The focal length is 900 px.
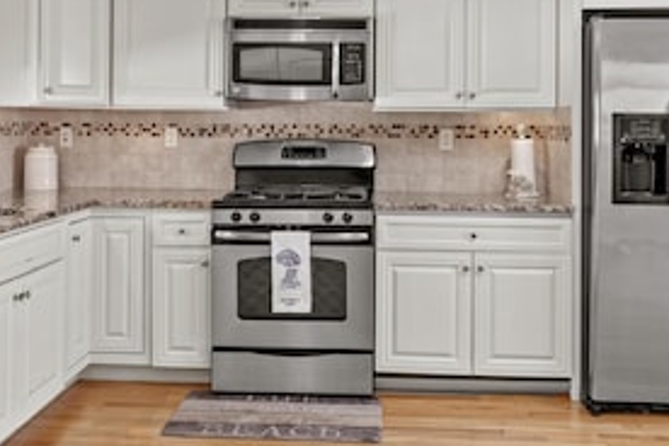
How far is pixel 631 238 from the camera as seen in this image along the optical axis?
4031mm

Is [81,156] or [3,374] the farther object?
[81,156]

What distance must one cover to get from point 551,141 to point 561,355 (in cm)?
112

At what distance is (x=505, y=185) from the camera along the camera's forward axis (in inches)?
188

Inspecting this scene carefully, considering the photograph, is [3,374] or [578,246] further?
[578,246]

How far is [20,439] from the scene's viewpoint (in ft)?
12.0

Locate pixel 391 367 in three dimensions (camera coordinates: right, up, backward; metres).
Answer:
(0.27, -0.67, -4.33)

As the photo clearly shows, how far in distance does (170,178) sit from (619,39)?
243cm

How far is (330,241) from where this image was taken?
4.21 m

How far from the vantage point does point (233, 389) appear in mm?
4268

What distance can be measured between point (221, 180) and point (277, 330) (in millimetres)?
1029

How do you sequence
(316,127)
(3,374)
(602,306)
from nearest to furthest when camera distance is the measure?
1. (3,374)
2. (602,306)
3. (316,127)

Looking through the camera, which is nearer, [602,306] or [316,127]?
[602,306]

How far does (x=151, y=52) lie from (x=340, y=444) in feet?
7.11

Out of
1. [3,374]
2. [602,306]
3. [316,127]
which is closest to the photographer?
[3,374]

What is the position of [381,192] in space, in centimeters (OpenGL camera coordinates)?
(25, 17, -474)

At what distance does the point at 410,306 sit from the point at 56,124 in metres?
2.19

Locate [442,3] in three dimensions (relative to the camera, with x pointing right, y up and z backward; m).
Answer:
(0.54, 1.09, -4.39)

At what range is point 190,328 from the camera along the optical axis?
4.37 meters

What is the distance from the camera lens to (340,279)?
423 centimetres

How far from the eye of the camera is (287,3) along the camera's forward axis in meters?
4.45

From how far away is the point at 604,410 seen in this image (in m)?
4.14

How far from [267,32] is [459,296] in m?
1.59
